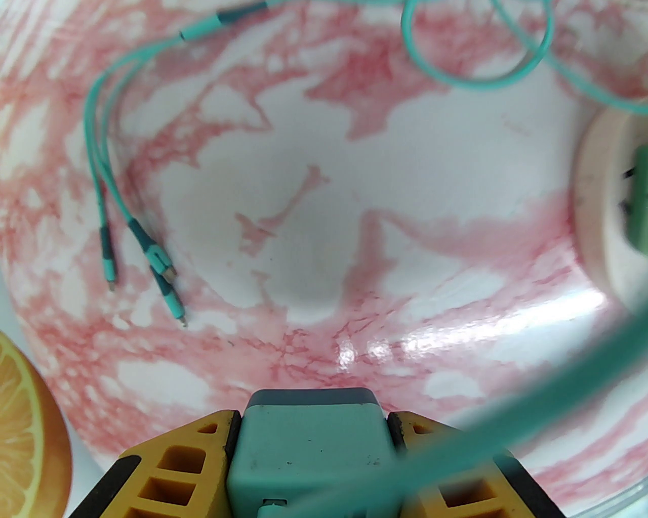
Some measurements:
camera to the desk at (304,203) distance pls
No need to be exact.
0.14 m

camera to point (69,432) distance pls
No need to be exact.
0.31 m

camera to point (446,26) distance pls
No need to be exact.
0.11 m

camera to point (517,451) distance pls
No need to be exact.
0.15 m

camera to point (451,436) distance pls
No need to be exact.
0.07 m

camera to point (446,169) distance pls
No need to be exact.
0.12 m

